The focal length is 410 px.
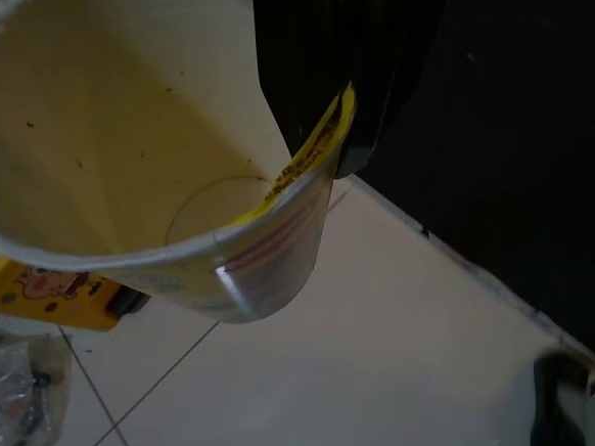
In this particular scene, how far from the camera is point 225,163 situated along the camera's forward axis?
155 mm

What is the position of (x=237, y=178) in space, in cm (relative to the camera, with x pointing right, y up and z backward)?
(-2.3, 1.7, -15.9)

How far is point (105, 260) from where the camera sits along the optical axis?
0.06 meters

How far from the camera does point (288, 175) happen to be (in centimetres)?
6.1

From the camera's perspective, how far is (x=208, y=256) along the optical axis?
62mm

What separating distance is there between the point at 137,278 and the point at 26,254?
17 mm

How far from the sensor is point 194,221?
15.0 cm

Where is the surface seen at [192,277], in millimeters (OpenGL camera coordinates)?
(-18, -9, -70)

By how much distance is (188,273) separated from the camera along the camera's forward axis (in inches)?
2.66

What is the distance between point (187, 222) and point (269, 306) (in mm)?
56

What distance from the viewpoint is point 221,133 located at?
145 mm

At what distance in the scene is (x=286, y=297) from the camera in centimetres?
11.5
